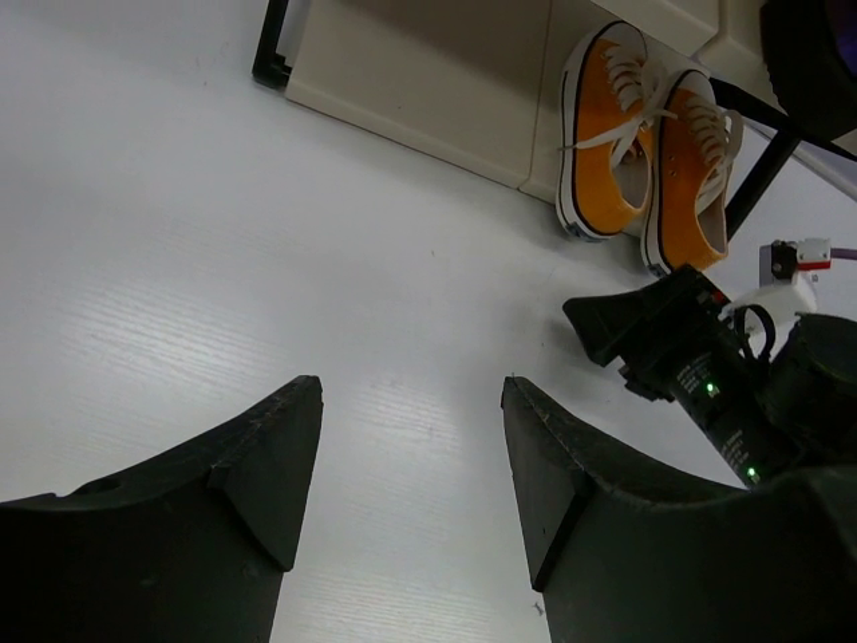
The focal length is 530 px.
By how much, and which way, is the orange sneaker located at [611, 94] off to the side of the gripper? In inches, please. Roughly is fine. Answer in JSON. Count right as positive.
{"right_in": 7}
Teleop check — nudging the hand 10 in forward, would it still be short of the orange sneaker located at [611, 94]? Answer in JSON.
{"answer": true}
